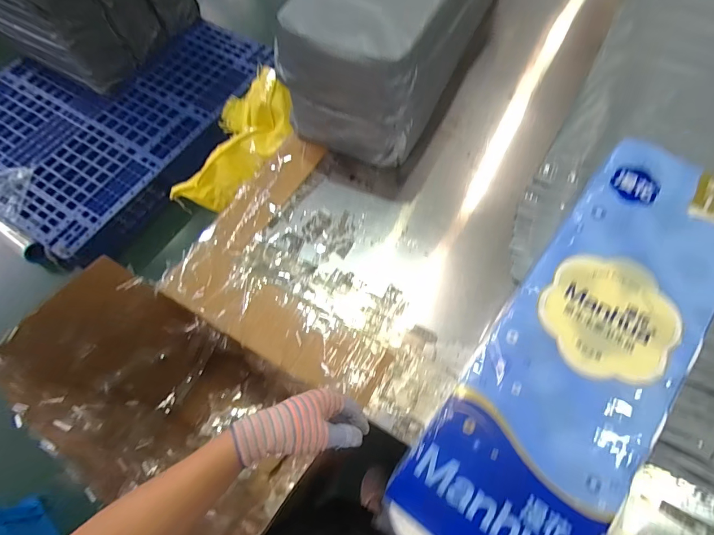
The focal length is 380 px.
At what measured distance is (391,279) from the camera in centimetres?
62.1

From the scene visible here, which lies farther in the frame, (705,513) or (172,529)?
(705,513)

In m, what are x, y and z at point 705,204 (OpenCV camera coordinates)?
(0.474, -0.085, 0.496)

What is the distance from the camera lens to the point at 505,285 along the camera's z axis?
23.66 inches

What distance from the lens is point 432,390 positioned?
0.54 m

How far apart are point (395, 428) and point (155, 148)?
5.447ft

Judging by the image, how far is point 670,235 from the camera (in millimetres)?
485

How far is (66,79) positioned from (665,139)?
8.165ft

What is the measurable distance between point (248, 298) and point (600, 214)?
0.53m

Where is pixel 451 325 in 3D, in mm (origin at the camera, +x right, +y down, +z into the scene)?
(149, 92, 579)

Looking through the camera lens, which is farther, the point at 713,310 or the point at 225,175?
the point at 225,175

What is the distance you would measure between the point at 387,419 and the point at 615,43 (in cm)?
89.6

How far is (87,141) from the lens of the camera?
69.07 inches

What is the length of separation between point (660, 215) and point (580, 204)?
10.1 cm

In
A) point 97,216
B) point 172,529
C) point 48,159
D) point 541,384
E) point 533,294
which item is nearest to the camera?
point 172,529

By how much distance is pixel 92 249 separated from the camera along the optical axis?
1.54 m

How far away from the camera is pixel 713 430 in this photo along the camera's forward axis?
18.43 inches

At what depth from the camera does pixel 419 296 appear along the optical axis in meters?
0.60

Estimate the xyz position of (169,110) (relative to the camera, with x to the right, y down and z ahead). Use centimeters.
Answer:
(-84.3, -70.7, 182.3)

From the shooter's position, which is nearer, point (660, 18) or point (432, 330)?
point (432, 330)

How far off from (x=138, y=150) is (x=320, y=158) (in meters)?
1.32

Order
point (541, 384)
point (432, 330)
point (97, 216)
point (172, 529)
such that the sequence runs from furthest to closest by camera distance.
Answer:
1. point (97, 216)
2. point (432, 330)
3. point (541, 384)
4. point (172, 529)

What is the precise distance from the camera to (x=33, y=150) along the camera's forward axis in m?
1.79
